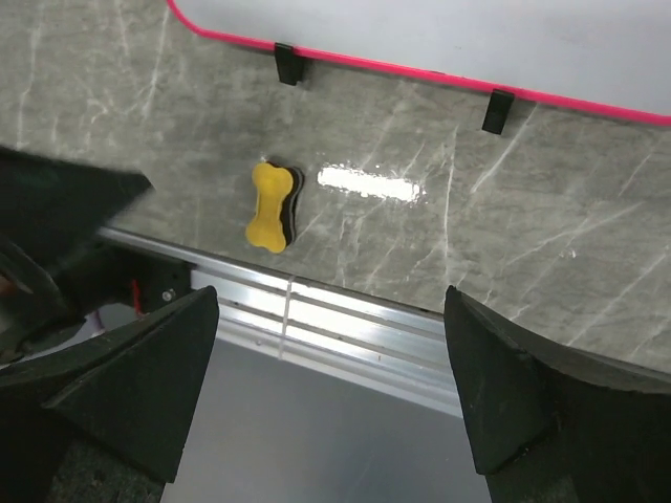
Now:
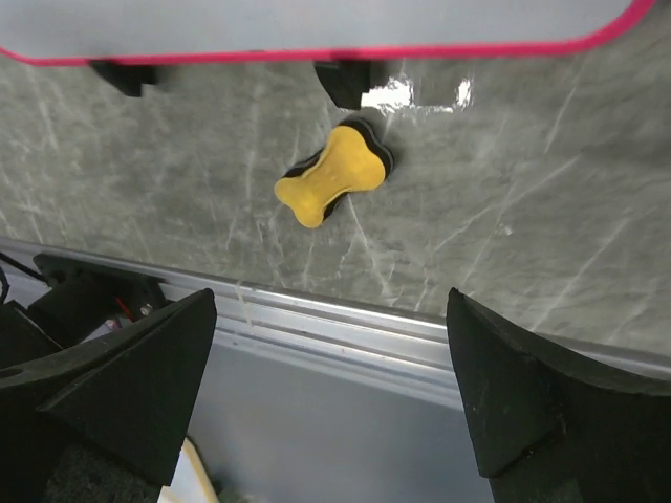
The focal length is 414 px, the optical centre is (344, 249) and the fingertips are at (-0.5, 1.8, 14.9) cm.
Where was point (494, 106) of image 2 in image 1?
[590, 156]
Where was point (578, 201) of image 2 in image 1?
[633, 236]
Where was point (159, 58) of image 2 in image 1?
[338, 57]
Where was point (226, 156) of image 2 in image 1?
[341, 155]
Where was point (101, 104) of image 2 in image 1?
[227, 85]
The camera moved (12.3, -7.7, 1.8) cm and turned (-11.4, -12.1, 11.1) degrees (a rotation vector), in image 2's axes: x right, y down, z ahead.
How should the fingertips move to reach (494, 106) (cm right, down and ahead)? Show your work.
Same point in image 1: (590, 156)
Lens distortion: small
Without the rotation = (590, 156) rotated by (11.4, 12.1, -11.1) degrees = (719, -31)
Parallax in x = 719 - 494 = 225 px
Pixels from centre = 719 - 344 = 375 px
Depth = (focal length * move right - pixels from centre * move ahead) / parallax = (414 * 12.3 - 375 * 1.8) / 225 = (5092.2 - 675) / 225 = 4417.2 / 225 = 19.6 cm
Right of the camera = (x - centre x) * depth / focal length = (494 - 344) * 19.6 / 414 = 7.1 cm
Down from the camera = (y - centre y) * depth / focal length = (106 - 249) * 19.6 / 414 = -6.8 cm
Offset = (right, down, depth) - fingertips = (7.1, -6.8, 19.6) - (-0.5, 1.8, 14.9) = (7.6, -8.6, 4.7) cm
Would the fingertips close on that exact spot? no
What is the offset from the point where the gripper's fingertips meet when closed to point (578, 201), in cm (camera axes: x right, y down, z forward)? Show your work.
Same point in image 1: (633, 236)
Lens distortion: small
Without the rotation = (633, 236) rotated by (11.4, 12.1, -11.1) degrees = (787, 60)
Parallax in x = 787 - 578 = 209 px
Pixels from centre = 787 - 344 = 443 px
Depth = (focal length * move right - pixels from centre * move ahead) / parallax = (414 * 12.3 - 443 * 1.8) / 209 = (5092.2 - 797.4) / 209 = 4294.8 / 209 = 20.5 cm
Right of the camera = (x - centre x) * depth / focal length = (578 - 344) * 20.5 / 414 = 11.6 cm
Down from the camera = (y - centre y) * depth / focal length = (201 - 249) * 20.5 / 414 = -2.4 cm
Offset = (right, down, depth) - fingertips = (11.6, -2.4, 20.5) - (-0.5, 1.8, 14.9) = (12.1, -4.2, 5.6) cm
Would the fingertips close on that exact spot? no
